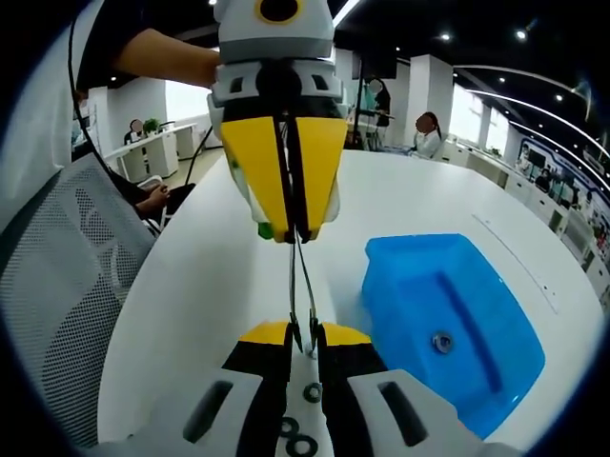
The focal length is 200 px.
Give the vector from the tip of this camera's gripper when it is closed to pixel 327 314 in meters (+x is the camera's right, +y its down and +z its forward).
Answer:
(0.013, 0.006, 0.030)

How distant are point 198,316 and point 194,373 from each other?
53 millimetres

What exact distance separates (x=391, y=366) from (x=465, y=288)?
0.389 feet

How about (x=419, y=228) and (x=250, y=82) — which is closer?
(x=250, y=82)

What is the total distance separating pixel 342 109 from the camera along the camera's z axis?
0.276 ft

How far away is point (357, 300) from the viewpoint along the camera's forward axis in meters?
0.17

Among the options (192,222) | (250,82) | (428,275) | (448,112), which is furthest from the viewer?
(448,112)

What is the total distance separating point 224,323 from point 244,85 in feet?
0.55

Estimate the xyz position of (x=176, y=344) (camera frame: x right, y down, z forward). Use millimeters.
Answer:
(-104, 89, 117)

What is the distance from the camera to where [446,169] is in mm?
622

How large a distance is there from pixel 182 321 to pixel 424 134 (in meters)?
2.40

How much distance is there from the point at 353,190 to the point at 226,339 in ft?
1.05

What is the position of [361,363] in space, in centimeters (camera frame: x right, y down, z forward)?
(2.2, 5.2, 6.5)

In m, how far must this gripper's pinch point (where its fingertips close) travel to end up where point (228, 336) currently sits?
0.07

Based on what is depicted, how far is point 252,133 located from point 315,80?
0.190ft

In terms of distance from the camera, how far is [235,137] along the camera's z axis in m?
0.07

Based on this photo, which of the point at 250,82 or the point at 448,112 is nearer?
the point at 250,82

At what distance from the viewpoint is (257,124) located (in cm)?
7.3

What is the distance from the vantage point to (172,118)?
10.284 ft

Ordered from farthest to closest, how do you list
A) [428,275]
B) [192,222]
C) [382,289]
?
[192,222], [428,275], [382,289]

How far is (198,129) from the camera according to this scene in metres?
3.41

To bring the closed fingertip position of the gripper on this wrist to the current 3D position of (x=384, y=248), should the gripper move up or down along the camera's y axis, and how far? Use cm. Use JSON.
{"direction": "up", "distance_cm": 4.9}

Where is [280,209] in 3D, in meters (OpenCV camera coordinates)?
(-0.010, -0.008, 0.072)

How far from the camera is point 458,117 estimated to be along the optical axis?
10.340 ft

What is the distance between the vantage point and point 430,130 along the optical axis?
5.454ft

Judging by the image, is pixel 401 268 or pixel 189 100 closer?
pixel 401 268

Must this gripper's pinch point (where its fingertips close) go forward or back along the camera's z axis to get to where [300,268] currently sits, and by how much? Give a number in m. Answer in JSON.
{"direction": "forward", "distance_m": 0.074}
